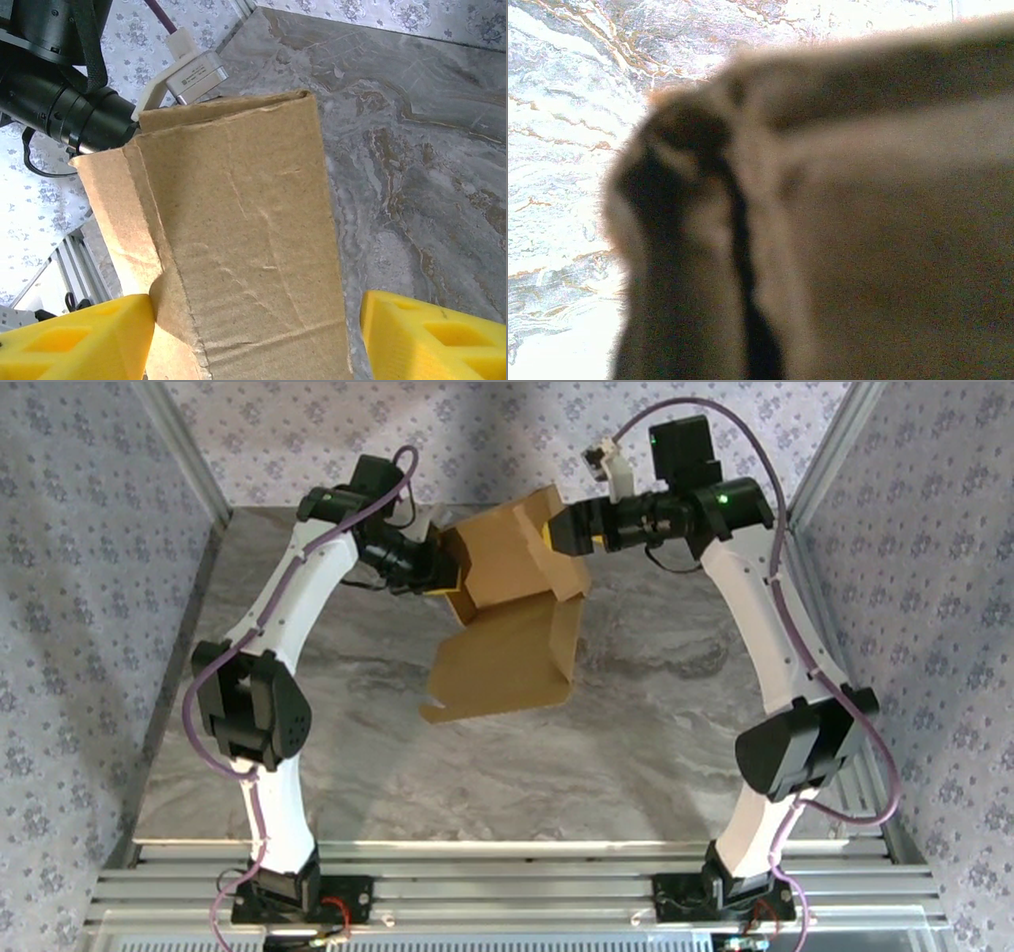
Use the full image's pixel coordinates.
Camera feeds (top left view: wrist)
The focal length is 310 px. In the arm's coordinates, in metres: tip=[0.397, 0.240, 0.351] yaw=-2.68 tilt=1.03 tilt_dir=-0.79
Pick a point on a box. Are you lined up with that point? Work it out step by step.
Box: at (237, 237)
Spot straight below the gripper: (257, 307)
Error right in the picture ≈ 0.007 m (measured parallel to the ground, though from here the point appears left of the landing spot)
Error up in the picture ≈ 0.012 m
Picture right, in the arm's axes = (cos(yaw), sin(yaw)) = (cos(-2.68), sin(-2.68)) = (-0.895, -0.445)
Picture up, in the arm's axes = (-sin(yaw), cos(yaw)) = (0.445, -0.895)
Move = error right · picture right + error up · picture up = 0.007 · (-0.895, -0.445) + 0.012 · (0.445, -0.895) = (-0.001, -0.014) m
Goal = tip + move = (0.397, 0.240) + (-0.001, -0.014) = (0.396, 0.226) m
Length of the move = √((-0.001)² + (-0.014)²) = 0.014 m
Lined up (within 0.02 m)? 0.014 < 0.02, so yes
